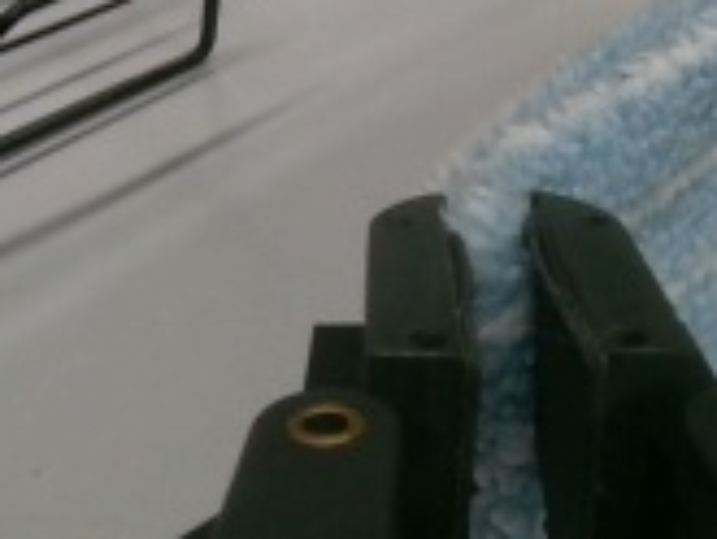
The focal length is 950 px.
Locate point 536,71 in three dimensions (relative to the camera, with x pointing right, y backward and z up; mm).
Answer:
(54, -280, 60)

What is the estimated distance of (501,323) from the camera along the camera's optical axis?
0.096 meters

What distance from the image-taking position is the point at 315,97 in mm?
258

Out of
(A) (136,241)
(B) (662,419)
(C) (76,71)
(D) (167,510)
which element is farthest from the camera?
(C) (76,71)

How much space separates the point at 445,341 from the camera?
0.077 meters

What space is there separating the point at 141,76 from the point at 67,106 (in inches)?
0.82

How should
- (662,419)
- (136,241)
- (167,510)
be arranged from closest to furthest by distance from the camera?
1. (662,419)
2. (167,510)
3. (136,241)

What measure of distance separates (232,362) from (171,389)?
0.014 m

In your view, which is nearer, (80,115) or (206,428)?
(206,428)

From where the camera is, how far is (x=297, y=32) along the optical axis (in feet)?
0.897

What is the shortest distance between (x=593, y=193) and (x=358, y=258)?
0.122m

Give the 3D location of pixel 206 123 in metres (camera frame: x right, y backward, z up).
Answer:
(-0.039, -0.246, 0.038)

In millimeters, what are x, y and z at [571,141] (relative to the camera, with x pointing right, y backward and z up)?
(24, -106, 15)

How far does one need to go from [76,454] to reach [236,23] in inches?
5.40

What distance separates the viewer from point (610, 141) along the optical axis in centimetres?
11.0

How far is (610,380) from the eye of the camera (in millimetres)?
72

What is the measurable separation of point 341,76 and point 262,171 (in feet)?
0.145

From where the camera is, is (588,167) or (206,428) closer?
(588,167)

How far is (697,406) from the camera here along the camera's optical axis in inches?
2.66

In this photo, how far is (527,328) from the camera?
0.314 ft

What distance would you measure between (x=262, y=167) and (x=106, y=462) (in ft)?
0.281

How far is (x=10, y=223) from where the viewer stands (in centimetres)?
21.8

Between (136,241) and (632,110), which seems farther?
(136,241)
